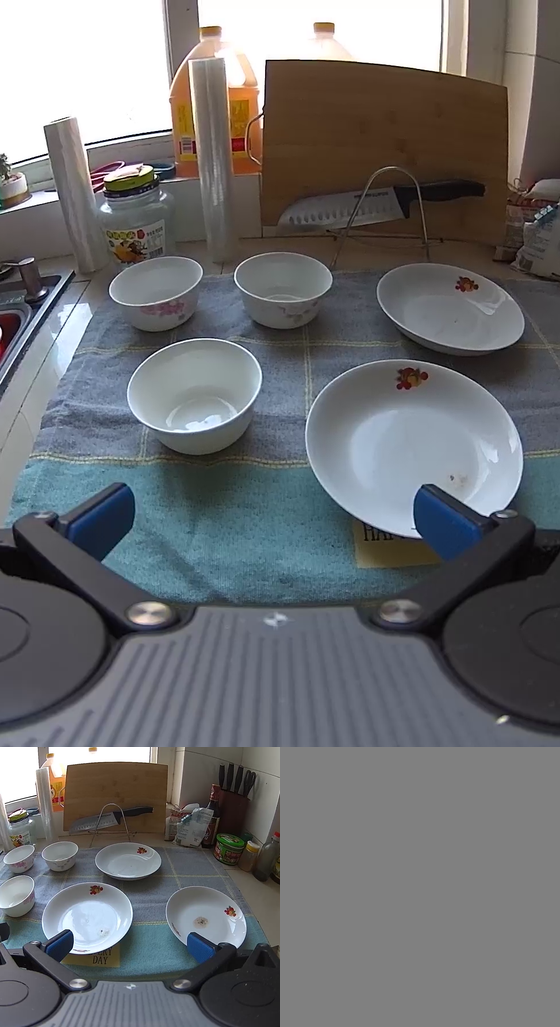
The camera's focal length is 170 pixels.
How far is the knife block located at [235, 800] from me, looking through this camera? Give it in inches. Tell me briefly. Answer: About 20.1 inches.
Next: depth of the yellow note located at [101, 958] minus depth of point [246, 958]. Give it in inches. Tell me briefly. Answer: 8.3 inches farther.
In terms of depth, which comes first from the camera: the table located at [279, 909] or point [248, 988]? Tell me briefly. Answer: Point [248, 988] is nearer.
Quick one: depth of point [60, 861]? Give it in inches. Tell me briefly. Answer: I'd say 16.8 inches.
Depth order question: does point [267, 926] come after point [122, 957] going away from the camera? Write 1 for yes and 0 for no. Answer: 1
What distance is there between the knife block located at [235, 800] and the table located at [279, 909]? Give it in inches. Tell me briefly. Answer: 15.6 inches or so.
How far back from the lens is point [261, 901]? Give it in inches. Tell me briefly. Answer: 16.8 inches from the camera.
